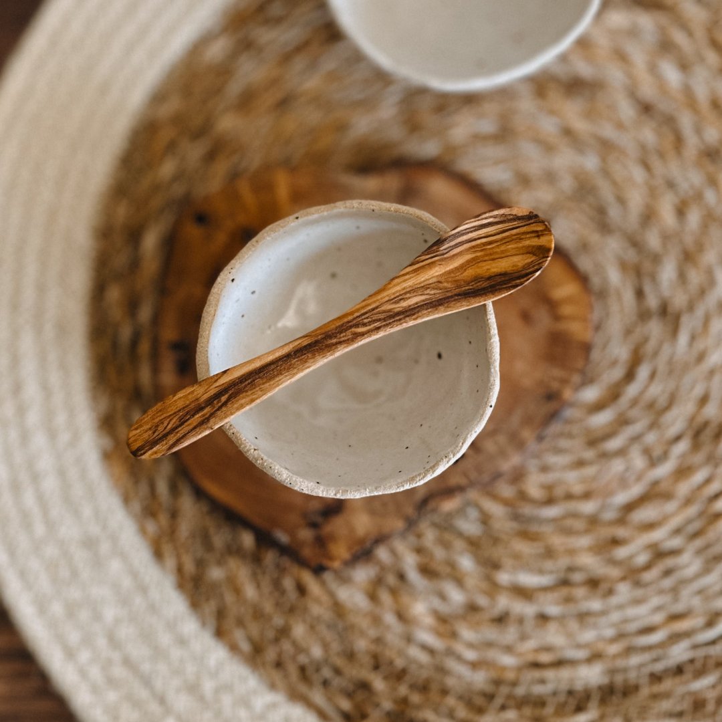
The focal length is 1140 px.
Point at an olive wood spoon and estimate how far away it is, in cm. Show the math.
Position in the image: (382, 312)
Endpoints: (128, 444), (547, 225)
Apparent span = √((547 − 128)² + (444 − 225)²) = 473 px
Real span ≈ 12.4 cm
Depth = focal length × real span / apparent span = 1140 × 12.4 / 473 = 29.9 cm
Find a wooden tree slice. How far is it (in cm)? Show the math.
Position in the image: (521, 325)
Endpoints: (160, 317), (567, 397)
Apparent span = √((567 − 160)² + (397 − 317)²) = 415 px
Real span ≈ 13.0 cm
Depth = focal length × real span / apparent span = 1140 × 13.0 / 415 = 35.7 cm
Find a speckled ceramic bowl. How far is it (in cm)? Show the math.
Position in the image: (368, 382)
Endpoints: (269, 226), (426, 478)
Apparent span = √((426 − 269)² + (478 − 226)²) = 297 px
Real span ≈ 8.4 cm
Depth = focal length × real span / apparent span = 1140 × 8.4 / 297 = 32.2 cm
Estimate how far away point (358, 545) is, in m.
0.353
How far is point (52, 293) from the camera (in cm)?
39.2
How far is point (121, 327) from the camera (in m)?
0.385
